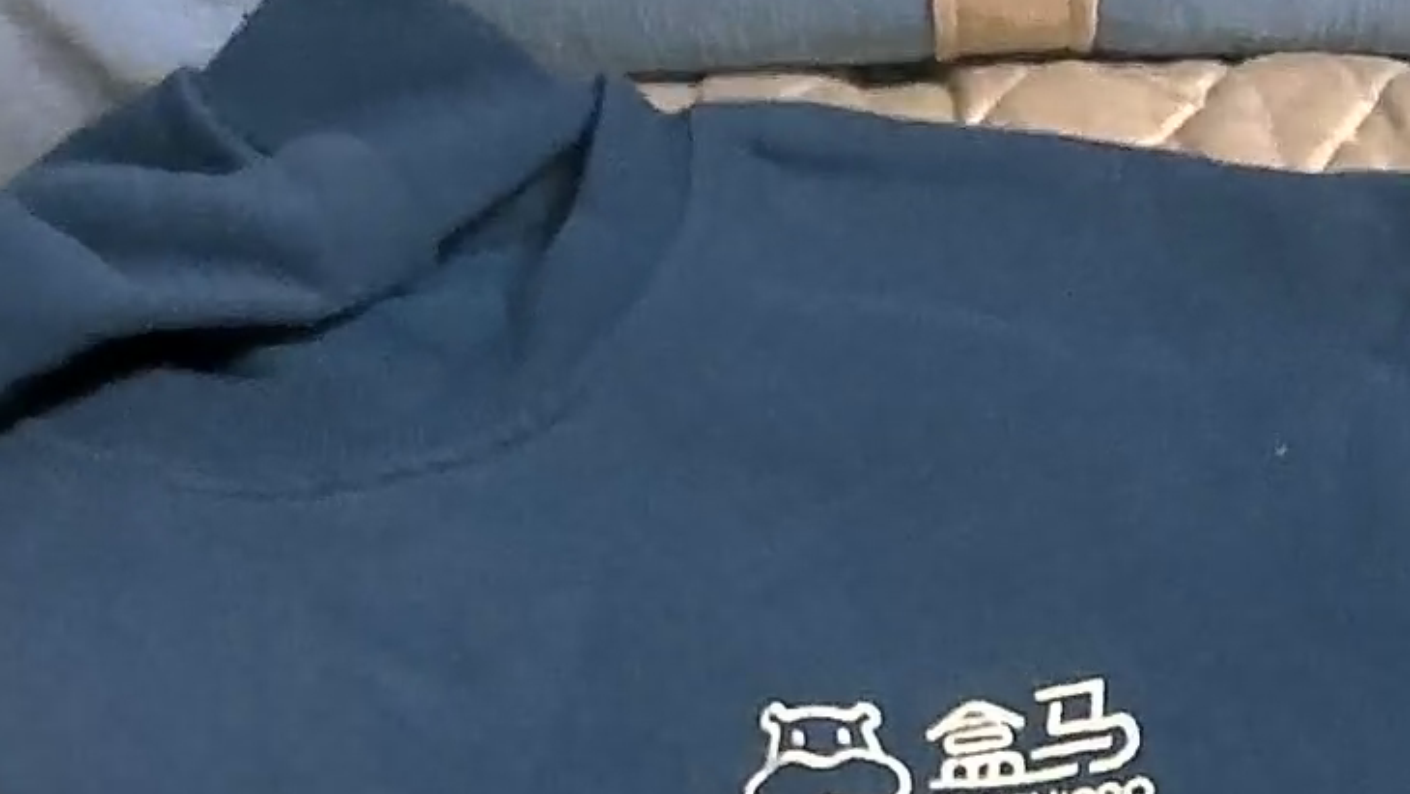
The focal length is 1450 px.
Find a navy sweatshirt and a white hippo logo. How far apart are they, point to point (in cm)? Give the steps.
Navy sweatshirt: pixel (609, 595), depth ~ 24.3 cm
White hippo logo: pixel (823, 779), depth ~ 21.0 cm
Gap in the image plane ~ 4.1 cm
Depth gap = 24.3 - 21.0 = 3.3 cm
Distance = sqrt(gap in the image plane**2 + depth gap**2) = sqrt(4.1**2 + 3.3**2) = 5.3 cm
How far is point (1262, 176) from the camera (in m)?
0.271
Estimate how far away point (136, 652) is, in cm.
24.6
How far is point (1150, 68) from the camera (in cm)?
33.3
